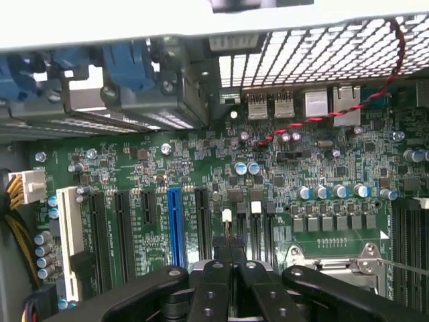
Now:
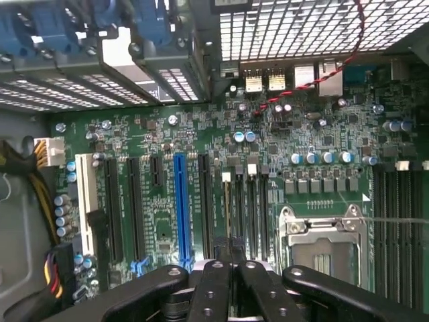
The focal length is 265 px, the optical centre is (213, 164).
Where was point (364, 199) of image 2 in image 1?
[382, 237]
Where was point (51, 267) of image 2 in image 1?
[30, 318]
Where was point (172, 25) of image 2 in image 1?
[156, 64]
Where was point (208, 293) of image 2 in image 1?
on the gripper
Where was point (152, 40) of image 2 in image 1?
[129, 87]
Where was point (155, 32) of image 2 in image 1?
[132, 78]
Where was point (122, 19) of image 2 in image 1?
[90, 57]
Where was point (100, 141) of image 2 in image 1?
[85, 172]
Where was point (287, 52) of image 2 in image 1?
[297, 78]
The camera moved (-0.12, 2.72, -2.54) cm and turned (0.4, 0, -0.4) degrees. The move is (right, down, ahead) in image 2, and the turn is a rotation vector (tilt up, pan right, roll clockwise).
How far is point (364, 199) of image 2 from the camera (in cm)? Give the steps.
Same point in image 1: (382, 237)
Lens distortion: small
With the camera's turn undone = (382, 237) rotated by (-0.4, 0, 0.4) degrees = (382, 240)
Disparity in y = 240 - 199 = 41 px
Pixels from centre = 240 - 164 = 76 px
Depth = (focal length * move down - pixels from centre * move ahead) / disparity = (265 * 2.72 - 76 * (-2.54)) / 41 = (720.8 - (-193.04)) / 41 = 913.84 / 41 = 22.3 cm
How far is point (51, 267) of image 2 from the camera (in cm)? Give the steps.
Same point in image 1: (30, 318)
Lens distortion: small
With the camera's turn undone = (30, 318) rotated by (-0.4, 0, 0.4) degrees = (28, 319)
Disparity in y = 319 - 267 = 52 px
Pixels from centre = 319 - 164 = 155 px
Depth = (focal length * move down - pixels from centre * move ahead) / disparity = (265 * 2.72 - 155 * (-2.54)) / 52 = (720.8 - (-393.7)) / 52 = 1114.5 / 52 = 21.4 cm
